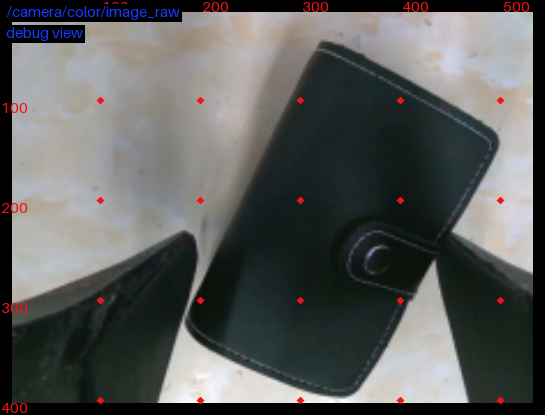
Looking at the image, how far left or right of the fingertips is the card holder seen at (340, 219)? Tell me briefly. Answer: Around 0.9 centimetres to the right.
